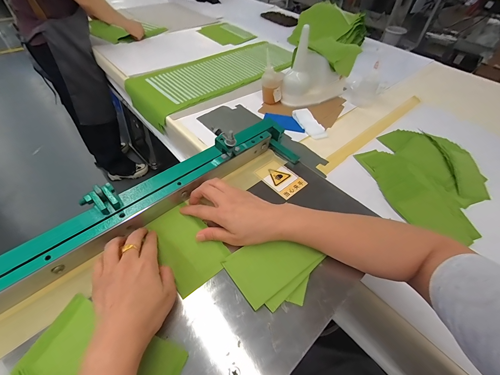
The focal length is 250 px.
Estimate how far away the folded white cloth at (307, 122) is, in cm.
77.2
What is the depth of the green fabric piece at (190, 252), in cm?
36.1
